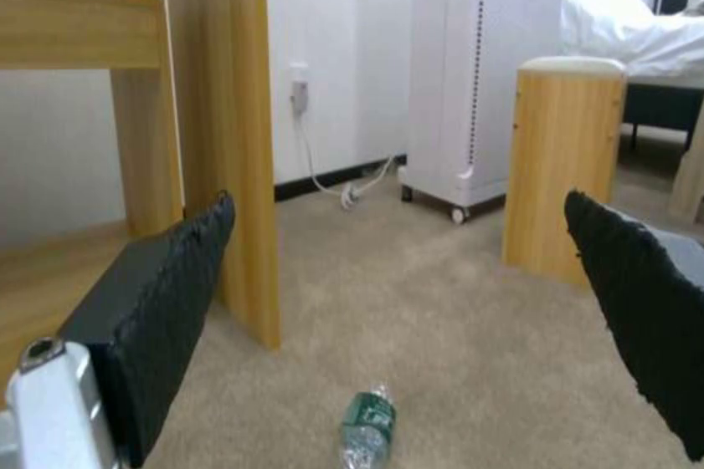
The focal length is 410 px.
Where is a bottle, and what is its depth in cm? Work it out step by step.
Position in the image: (367, 426)
Edges: (340, 431), (393, 431)
Span in pixels = 393 − 340 = 53 px
Physical span ≈ 7.4 cm
Distance = focal length × physical span ÷ span in pixels = 410 × 7.4 ÷ 53 = 57.2 cm
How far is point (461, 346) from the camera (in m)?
0.797
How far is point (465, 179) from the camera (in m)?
1.311
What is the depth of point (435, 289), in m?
0.983
